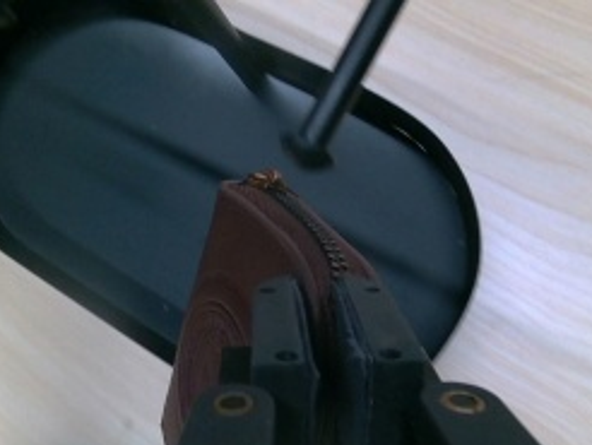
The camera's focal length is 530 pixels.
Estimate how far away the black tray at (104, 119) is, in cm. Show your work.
Real span ~ 16.2 cm
Edge pixels: (134, 338), (275, 48)
Span in the image = sqrt((275 - 134)**2 + (338 - 48)**2) = 322 px
Depth = focal length * real span / span in the image = 530 * 16.2 / 322 = 26.7 cm
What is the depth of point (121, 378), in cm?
28.1
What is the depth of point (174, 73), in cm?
28.1
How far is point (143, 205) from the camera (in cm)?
28.2
